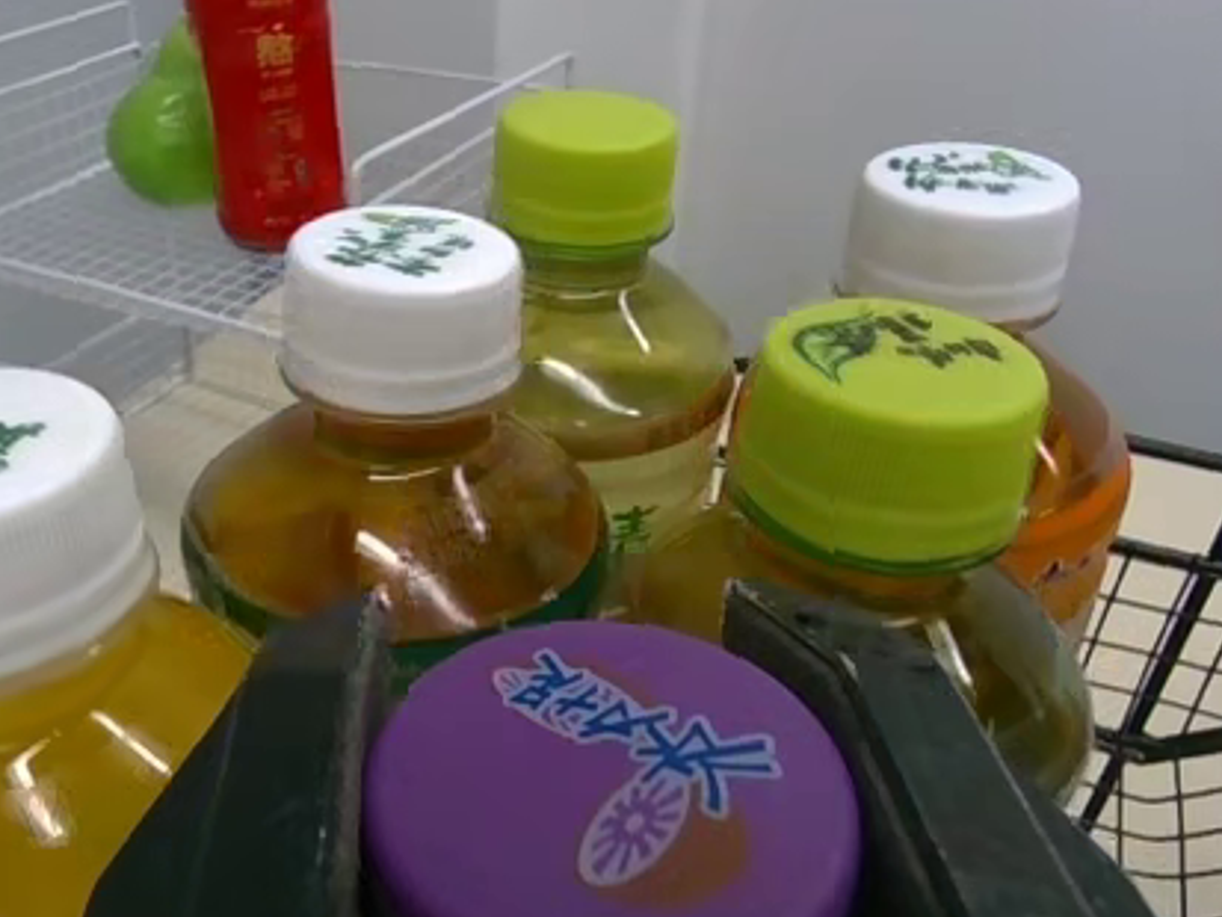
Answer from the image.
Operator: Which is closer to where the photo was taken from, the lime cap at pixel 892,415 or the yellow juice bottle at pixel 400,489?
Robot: lime cap
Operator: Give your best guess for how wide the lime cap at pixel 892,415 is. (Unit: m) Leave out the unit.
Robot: 0.030
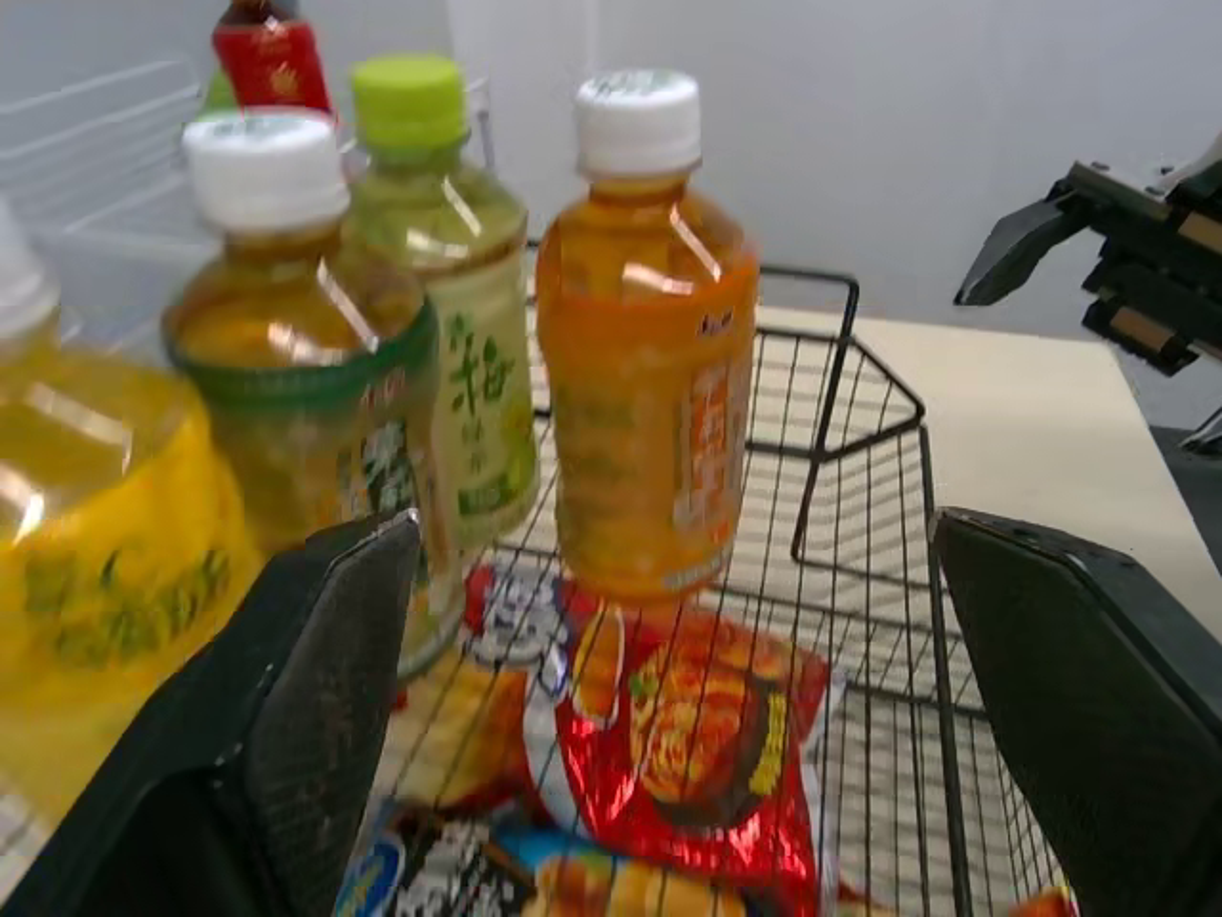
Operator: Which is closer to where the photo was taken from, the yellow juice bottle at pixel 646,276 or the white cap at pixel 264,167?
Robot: white cap
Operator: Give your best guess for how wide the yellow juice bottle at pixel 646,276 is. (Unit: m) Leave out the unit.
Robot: 0.060
